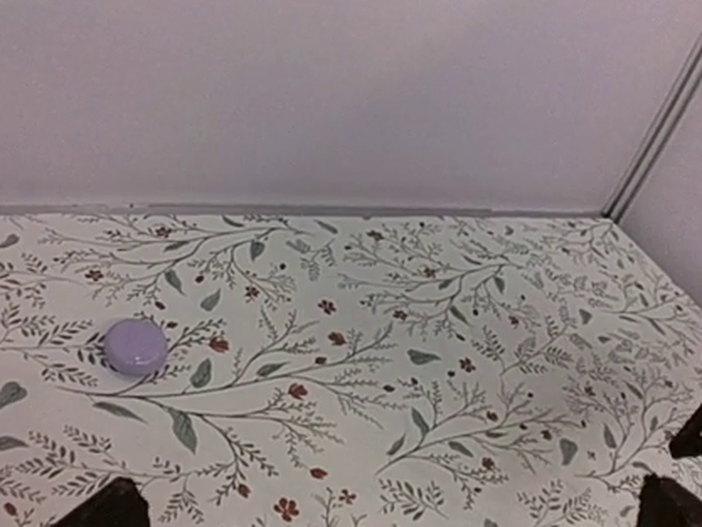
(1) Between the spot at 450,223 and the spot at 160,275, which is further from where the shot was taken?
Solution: the spot at 450,223
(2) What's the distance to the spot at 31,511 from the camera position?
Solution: 0.298 metres
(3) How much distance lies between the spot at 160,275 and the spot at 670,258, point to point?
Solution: 0.805 metres
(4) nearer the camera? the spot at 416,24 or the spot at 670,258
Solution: the spot at 416,24
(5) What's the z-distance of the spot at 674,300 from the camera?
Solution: 0.761 metres
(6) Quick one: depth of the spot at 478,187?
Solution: 0.775 metres
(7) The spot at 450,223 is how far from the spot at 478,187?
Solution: 0.087 metres
